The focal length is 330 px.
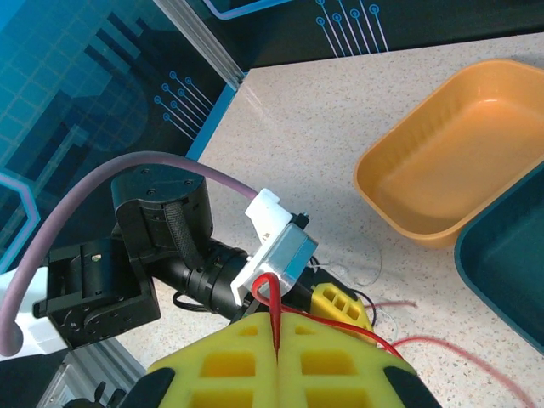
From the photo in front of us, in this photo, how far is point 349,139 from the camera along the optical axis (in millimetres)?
569

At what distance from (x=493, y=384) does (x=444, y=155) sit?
0.28 metres

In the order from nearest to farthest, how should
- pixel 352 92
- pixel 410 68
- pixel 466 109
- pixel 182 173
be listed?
pixel 182 173 → pixel 466 109 → pixel 410 68 → pixel 352 92

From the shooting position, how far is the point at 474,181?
1.379 ft

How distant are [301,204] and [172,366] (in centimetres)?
50.3

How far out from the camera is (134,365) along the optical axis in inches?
23.53

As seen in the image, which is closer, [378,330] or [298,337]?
[298,337]

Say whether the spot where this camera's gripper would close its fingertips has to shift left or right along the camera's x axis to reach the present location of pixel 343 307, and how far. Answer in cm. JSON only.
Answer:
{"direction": "right", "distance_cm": 5.4}

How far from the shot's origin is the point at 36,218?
63.0 cm

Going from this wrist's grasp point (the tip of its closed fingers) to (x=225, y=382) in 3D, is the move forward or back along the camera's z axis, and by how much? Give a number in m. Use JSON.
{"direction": "back", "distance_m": 0.034}

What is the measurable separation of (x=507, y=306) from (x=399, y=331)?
4.52 inches

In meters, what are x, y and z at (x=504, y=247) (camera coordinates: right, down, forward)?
(0.259, 0.045, 0.369)

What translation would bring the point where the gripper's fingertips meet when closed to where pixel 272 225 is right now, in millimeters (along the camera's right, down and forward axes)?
(-2, -23, 122)

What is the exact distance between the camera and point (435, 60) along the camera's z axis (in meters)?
0.55

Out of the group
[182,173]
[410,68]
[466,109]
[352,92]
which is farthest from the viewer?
[352,92]

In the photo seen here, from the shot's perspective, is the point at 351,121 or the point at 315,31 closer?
the point at 351,121

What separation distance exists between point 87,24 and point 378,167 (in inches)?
24.21

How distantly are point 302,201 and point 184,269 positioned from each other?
315 mm

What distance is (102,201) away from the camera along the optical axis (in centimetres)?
71.8

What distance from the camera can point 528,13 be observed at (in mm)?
462

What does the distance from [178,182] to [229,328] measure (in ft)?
0.59

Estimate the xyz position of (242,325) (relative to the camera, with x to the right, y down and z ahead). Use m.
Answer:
(-0.007, 0.029, 0.081)

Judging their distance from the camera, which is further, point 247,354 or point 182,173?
point 182,173

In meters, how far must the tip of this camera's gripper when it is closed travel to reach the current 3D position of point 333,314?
0.17

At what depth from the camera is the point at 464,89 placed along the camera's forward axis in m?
0.45

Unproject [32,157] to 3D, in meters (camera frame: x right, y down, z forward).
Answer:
(-0.445, -0.092, 0.610)

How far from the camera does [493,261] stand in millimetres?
369
